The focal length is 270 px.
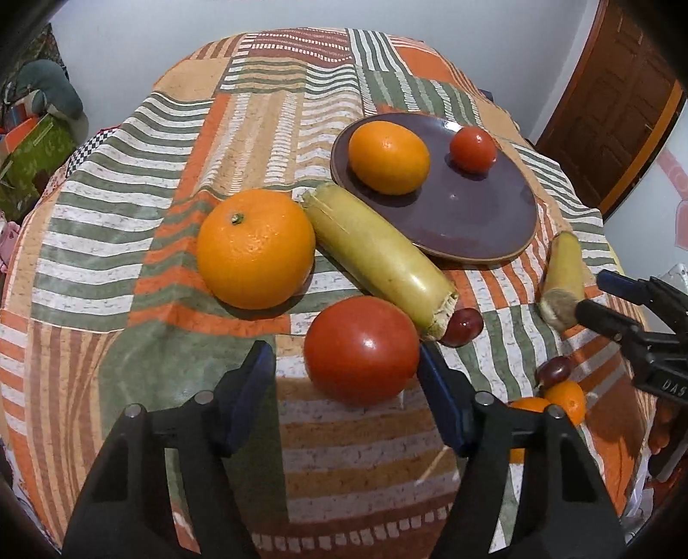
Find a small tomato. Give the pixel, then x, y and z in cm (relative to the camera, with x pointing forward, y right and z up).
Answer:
(471, 148), at (19.7, 11.3, 11.6)

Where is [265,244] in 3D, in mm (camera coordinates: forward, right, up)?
(117, -37, 15)

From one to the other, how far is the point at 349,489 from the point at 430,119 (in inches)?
12.72

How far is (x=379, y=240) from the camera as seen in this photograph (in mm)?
138

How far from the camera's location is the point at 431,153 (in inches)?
9.03

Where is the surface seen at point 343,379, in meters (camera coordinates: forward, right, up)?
(0.095, -0.001, -0.039)

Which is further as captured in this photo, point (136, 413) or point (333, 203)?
point (333, 203)

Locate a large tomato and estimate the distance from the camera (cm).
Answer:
[361,349], 9.4 cm

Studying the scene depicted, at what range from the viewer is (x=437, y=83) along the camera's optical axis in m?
0.34

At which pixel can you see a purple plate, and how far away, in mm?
[465,214], 196 mm

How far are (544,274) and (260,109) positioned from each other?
0.34m

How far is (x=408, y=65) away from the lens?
362mm

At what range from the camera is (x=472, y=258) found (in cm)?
16.0

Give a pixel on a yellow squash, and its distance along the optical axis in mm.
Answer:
(379, 257), 135 mm

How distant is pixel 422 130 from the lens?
24.0cm

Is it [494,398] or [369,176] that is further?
[369,176]

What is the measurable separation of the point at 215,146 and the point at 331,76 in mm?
212

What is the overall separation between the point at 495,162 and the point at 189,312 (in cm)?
27.6

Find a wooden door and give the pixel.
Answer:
(615, 107)

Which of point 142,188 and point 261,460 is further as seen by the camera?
point 142,188

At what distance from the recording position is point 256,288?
12.0 cm

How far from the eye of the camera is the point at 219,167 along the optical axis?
0.19m
